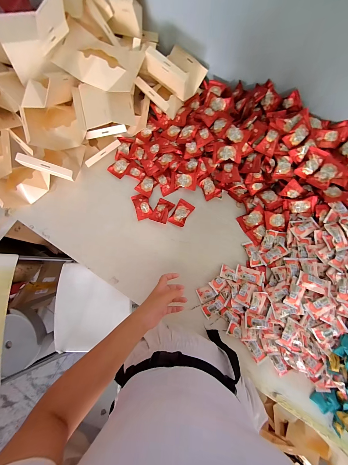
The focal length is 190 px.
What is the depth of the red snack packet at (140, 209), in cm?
59.0
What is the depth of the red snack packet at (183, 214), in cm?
58.4
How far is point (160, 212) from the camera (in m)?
0.578
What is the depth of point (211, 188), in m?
0.585
